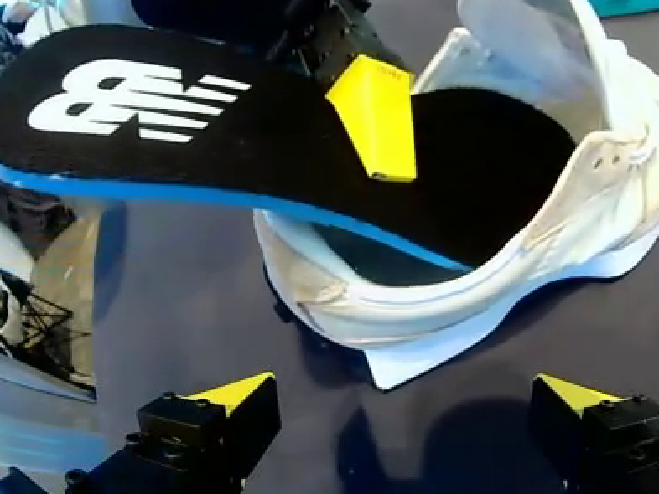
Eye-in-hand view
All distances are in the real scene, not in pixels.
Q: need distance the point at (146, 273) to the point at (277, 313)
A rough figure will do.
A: 0.16 metres
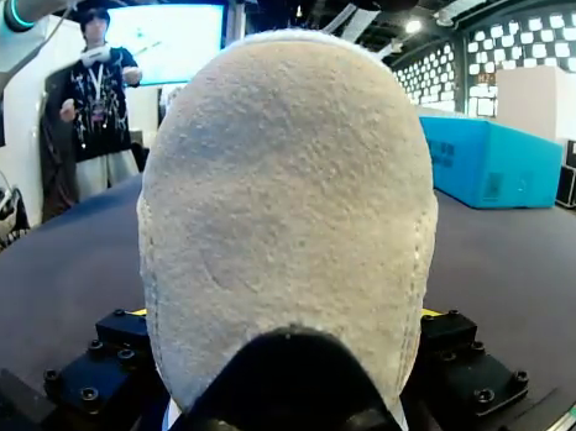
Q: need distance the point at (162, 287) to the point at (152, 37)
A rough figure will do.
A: 2.07 metres
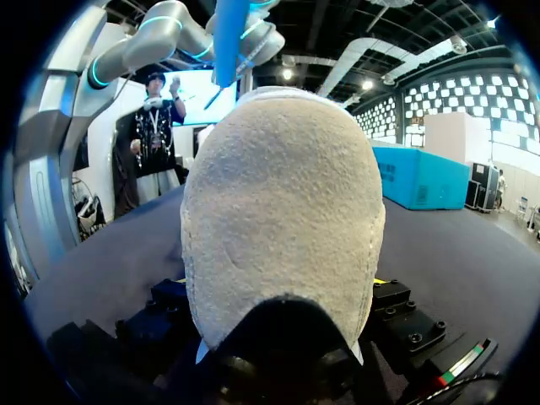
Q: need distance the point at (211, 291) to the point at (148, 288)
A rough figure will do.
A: 0.13 metres
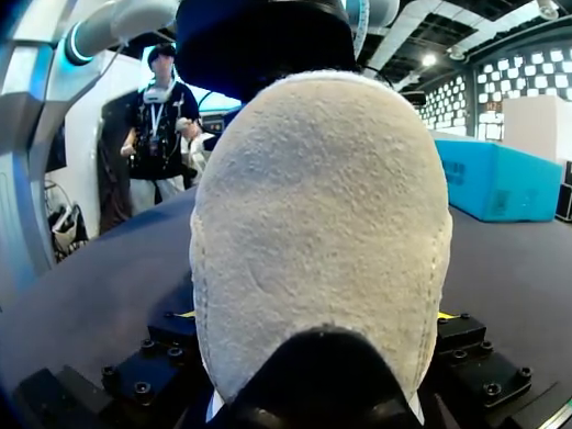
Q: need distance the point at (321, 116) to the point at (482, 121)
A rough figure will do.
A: 6.35 metres
